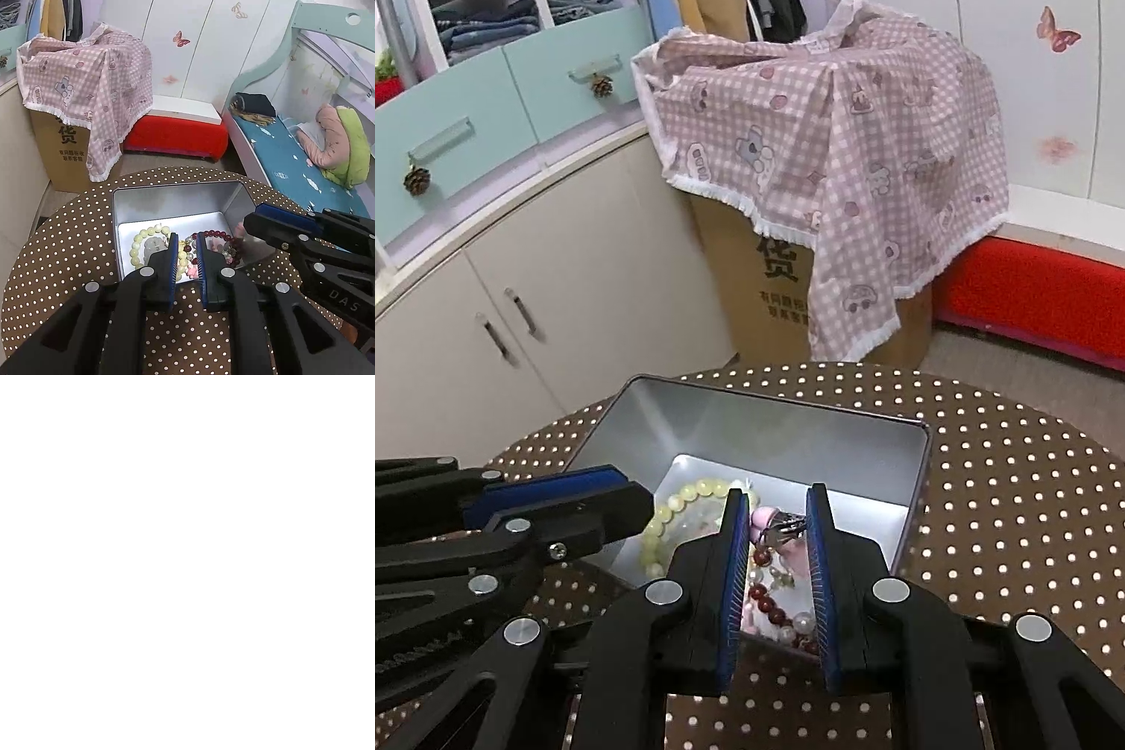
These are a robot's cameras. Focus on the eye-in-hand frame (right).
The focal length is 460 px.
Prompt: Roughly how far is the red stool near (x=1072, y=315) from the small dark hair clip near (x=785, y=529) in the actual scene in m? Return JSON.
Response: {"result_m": 1.183}

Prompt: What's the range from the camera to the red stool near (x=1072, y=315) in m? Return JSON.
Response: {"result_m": 0.963}

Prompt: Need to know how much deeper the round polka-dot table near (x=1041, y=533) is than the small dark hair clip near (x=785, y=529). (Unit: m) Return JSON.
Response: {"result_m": 0.052}

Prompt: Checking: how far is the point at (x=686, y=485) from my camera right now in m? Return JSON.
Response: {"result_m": 0.240}

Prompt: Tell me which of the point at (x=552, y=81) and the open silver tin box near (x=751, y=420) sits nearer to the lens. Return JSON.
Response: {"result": "open silver tin box near (x=751, y=420)"}

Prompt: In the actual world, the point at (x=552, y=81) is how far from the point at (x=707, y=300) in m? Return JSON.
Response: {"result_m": 0.662}

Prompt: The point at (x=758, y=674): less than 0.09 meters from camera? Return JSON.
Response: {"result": false}

